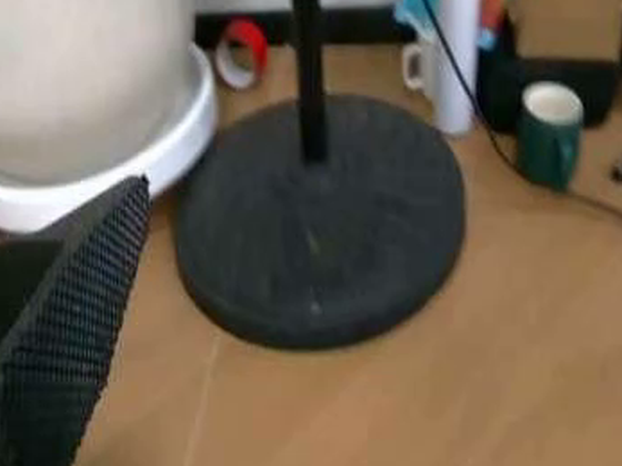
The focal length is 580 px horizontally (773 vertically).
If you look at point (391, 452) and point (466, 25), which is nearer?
point (391, 452)

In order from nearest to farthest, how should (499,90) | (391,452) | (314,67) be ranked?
(391,452), (314,67), (499,90)

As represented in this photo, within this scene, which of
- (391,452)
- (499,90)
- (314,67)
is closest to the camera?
(391,452)

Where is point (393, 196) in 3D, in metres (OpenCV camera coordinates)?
(0.114, -0.039, 0.791)

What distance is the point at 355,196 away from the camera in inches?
31.10

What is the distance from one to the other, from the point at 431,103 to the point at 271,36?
373mm

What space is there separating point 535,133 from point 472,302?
0.738 ft

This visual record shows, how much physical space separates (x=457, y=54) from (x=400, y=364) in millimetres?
406

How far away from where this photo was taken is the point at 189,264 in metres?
0.78

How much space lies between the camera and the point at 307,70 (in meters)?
0.77

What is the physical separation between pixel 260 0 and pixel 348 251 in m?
0.60

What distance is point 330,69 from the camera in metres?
1.14

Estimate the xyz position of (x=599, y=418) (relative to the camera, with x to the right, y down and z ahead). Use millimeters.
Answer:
(311, 150, 618)

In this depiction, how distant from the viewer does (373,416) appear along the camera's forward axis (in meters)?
0.65

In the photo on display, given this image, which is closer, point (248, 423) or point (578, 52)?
point (248, 423)

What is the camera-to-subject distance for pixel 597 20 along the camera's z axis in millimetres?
824

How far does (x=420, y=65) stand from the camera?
1.01 meters

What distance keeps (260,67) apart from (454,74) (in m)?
0.39

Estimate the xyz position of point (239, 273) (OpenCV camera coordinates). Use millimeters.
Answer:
(-90, 37, 744)

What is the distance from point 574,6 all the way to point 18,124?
2.536 ft

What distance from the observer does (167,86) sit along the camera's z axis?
0.82 meters

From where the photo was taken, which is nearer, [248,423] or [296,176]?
[248,423]

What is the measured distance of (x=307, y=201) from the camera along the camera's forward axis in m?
0.79
